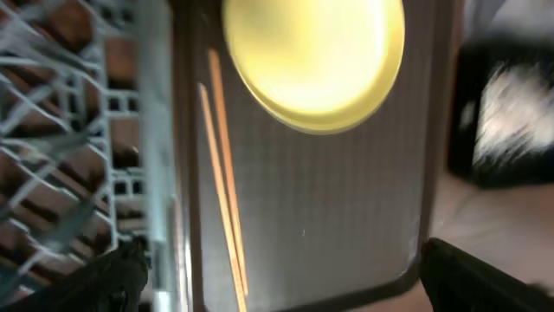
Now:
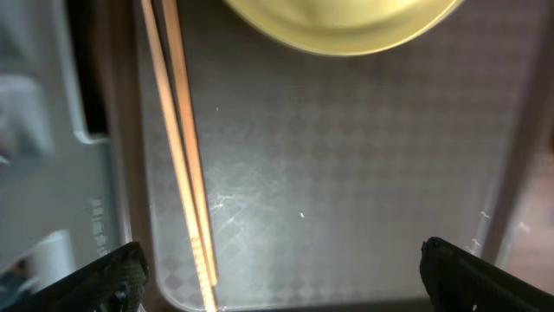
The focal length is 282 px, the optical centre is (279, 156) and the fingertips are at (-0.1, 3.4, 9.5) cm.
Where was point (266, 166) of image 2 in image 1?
[278, 201]
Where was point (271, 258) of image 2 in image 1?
[282, 269]
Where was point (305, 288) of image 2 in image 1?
[307, 289]
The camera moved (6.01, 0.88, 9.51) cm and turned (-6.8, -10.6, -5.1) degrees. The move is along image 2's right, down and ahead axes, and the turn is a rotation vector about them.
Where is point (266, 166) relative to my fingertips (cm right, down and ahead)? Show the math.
Match in image 1: (278, 201)
Lens distortion: small
Corrected for the turn = (278, 201) rotated by (6.8, 10.6, 5.1) degrees = (328, 170)
Disparity in x = 328 - 266 = 62 px
Pixels from centre = 328 - 279 = 49 px
Depth = (focal length · move right - pixels from centre · move ahead) / disparity = (282 · 6.01 - 49 · 9.51) / 62 = (1694.82 - 465.99) / 62 = 1228.83 / 62 = 19.8 cm
Right of the camera = (x - centre x) · depth / focal length = (266 - 279) · 19.8 / 282 = -0.9 cm
Down from the camera = (y - centre y) · depth / focal length = (166 - 156) · 19.8 / 282 = 0.7 cm
From the fingertips = (right, down, depth) - fingertips = (-0.9, 0.7, 19.8) - (-0.1, 3.4, 9.5) = (-0.8, -2.7, 10.3) cm
Between the fingers? no
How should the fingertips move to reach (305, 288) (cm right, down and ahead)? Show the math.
Match in image 1: (307, 289)
Lens distortion: small
Corrected for the turn = (307, 289) rotated by (6.8, 10.6, 5.1) degrees = (348, 258)
Disparity in x = 348 - 305 = 43 px
Pixels from centre = 348 - 279 = 69 px
Depth = (focal length · move right - pixels from centre · move ahead) / disparity = (282 · 6.01 - 69 · 9.51) / 43 = (1694.82 - 656.19) / 43 = 1038.63 / 43 = 24.2 cm
Right of the camera = (x - centre x) · depth / focal length = (305 - 279) · 24.2 / 282 = 2.2 cm
Down from the camera = (y - centre y) · depth / focal length = (288 - 156) · 24.2 / 282 = 11.3 cm
From the fingertips = (right, down, depth) - fingertips = (2.2, 11.3, 24.2) - (-0.1, 3.4, 9.5) = (2.3, 7.9, 14.7) cm
Between the fingers? no
